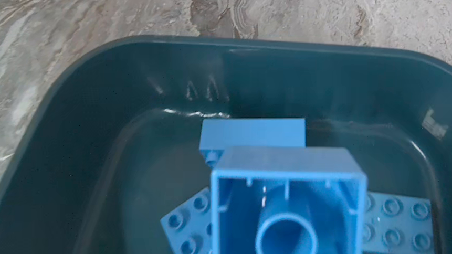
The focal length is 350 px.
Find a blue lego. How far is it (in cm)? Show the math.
Pixel: (281, 133)
Edge pixels: (199, 142), (305, 142)
Size in pixels = 305 - 199 = 106 px
Physical size ~ 6.3 cm
Distance = focal length * physical size / size in pixels = 350 * 6.3 / 106 = 20.8 cm
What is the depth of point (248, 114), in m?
0.250
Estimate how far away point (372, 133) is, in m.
0.236
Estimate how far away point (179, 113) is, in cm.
25.4
